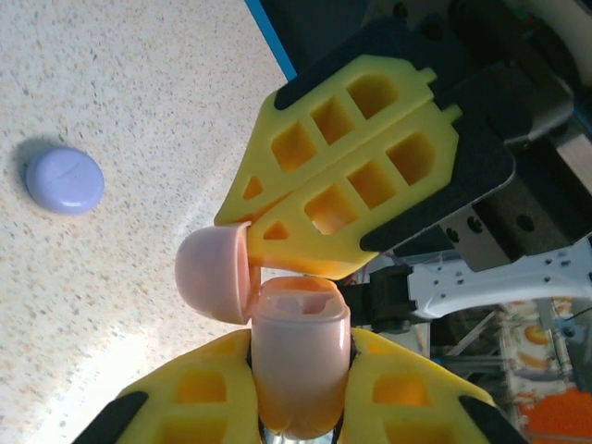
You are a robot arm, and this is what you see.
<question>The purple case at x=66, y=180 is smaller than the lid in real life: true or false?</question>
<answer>false</answer>
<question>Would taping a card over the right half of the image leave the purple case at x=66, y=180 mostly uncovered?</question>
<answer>yes</answer>
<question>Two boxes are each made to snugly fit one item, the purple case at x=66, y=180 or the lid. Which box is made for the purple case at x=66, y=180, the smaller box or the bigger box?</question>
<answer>the bigger box</answer>
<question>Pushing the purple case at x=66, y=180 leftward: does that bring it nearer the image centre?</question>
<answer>no</answer>
